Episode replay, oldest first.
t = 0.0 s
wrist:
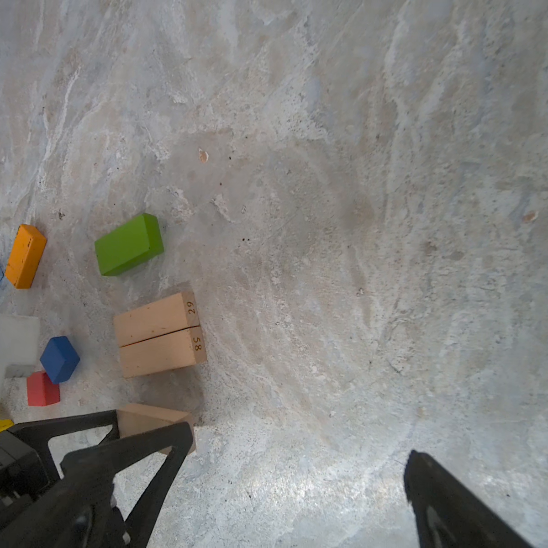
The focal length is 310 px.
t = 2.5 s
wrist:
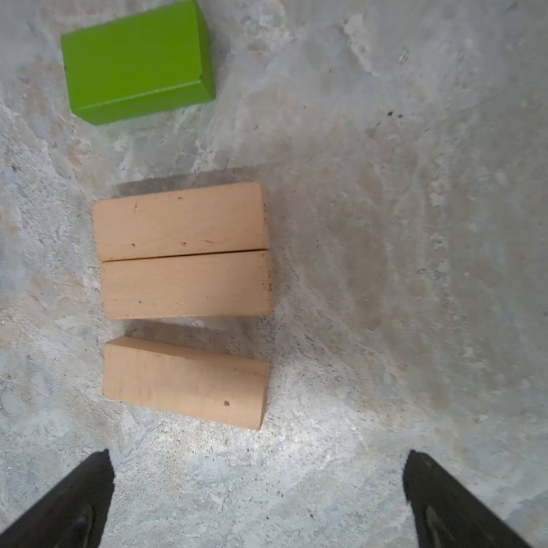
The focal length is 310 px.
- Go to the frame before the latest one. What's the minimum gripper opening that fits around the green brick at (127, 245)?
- Best guess: 1.3 inches.
